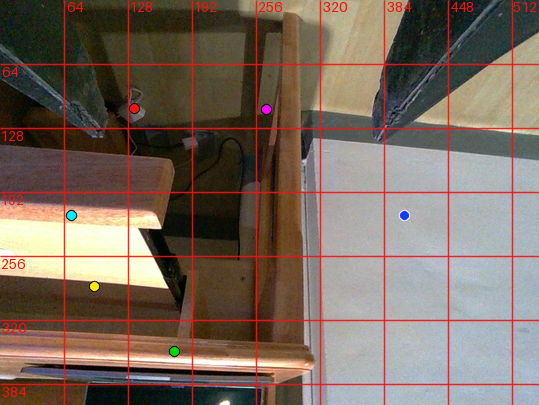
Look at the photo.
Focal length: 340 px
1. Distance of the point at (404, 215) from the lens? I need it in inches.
roughly 32.8 inches
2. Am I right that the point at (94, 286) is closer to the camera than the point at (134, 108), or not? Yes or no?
yes
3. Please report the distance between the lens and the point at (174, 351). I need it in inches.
roughly 14.1 inches
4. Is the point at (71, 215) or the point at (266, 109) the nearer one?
the point at (71, 215)
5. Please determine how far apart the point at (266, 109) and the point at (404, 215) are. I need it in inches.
roughly 20.0 inches
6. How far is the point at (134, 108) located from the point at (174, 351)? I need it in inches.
roughly 33.6 inches
